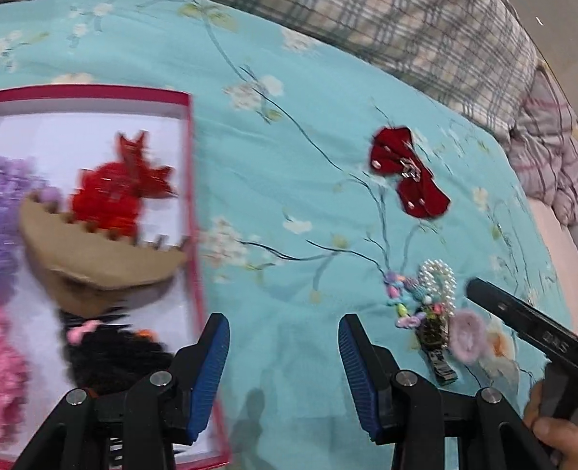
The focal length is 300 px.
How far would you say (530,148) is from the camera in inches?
23.53

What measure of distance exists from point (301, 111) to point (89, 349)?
12.41 inches

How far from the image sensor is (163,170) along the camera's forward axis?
21.8 centimetres

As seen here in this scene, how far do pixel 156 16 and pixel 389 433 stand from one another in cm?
41.7

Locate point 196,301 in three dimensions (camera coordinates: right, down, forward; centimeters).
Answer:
(-5.7, 4.1, 17.5)

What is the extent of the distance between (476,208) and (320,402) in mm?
360

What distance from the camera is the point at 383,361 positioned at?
8.5cm

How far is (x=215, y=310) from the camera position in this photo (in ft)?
0.65

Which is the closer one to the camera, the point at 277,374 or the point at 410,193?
the point at 277,374

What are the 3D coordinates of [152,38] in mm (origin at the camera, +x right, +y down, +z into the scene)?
(-152, -223, 257)

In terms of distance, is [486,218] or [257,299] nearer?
[257,299]

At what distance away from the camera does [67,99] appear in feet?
0.64

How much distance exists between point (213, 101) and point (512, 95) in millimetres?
751

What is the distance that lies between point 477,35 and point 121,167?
2.313 ft

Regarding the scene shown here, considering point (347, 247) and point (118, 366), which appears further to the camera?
point (347, 247)

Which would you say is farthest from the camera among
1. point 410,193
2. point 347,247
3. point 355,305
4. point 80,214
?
point 410,193

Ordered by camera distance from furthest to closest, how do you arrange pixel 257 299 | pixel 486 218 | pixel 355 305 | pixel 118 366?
pixel 486 218, pixel 355 305, pixel 257 299, pixel 118 366

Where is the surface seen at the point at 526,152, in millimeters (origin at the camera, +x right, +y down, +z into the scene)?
(651, -233, 604)

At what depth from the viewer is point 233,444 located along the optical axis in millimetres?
152

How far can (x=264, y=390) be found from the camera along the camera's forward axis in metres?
0.18

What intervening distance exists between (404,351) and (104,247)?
244 mm

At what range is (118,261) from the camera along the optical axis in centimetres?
14.4

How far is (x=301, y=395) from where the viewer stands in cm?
19.2
